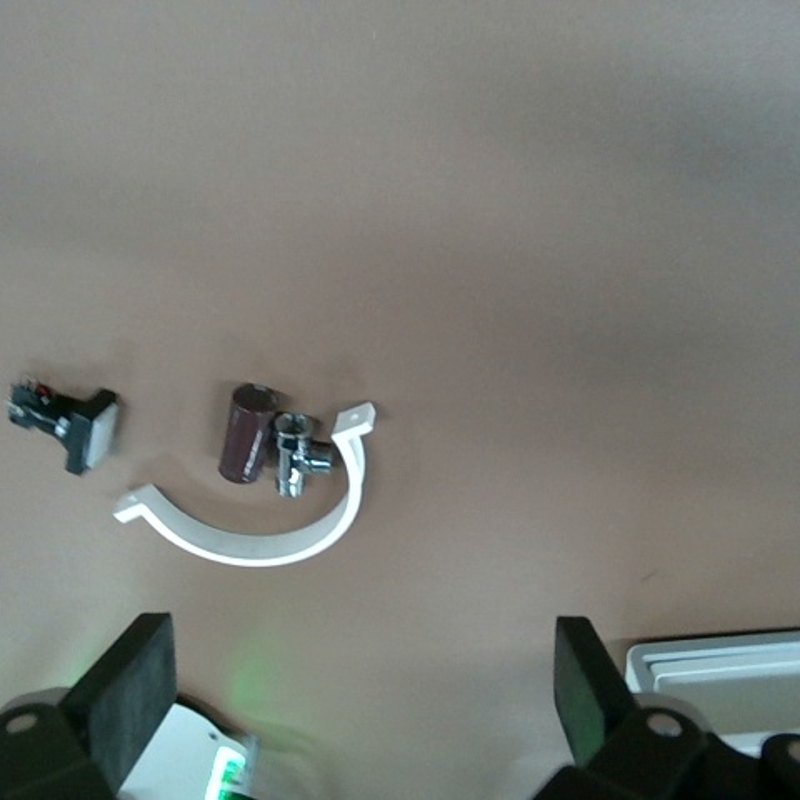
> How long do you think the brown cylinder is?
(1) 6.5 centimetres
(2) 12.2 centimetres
(1) 6.5 centimetres
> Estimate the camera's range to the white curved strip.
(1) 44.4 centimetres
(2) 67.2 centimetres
(1) 44.4 centimetres
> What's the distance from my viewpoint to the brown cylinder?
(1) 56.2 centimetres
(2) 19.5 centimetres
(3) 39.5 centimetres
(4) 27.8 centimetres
(3) 39.5 centimetres
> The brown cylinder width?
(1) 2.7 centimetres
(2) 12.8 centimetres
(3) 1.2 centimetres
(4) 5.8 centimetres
(1) 2.7 centimetres
